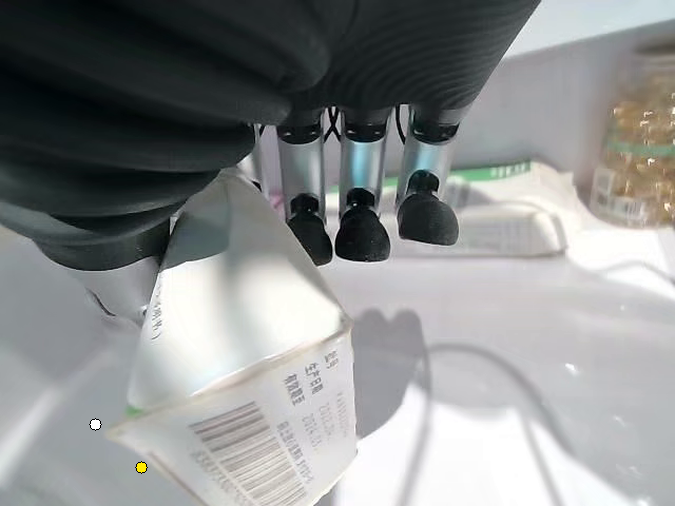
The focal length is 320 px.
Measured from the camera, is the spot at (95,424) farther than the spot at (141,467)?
Yes
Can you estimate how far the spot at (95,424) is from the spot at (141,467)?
Around 0.057 m
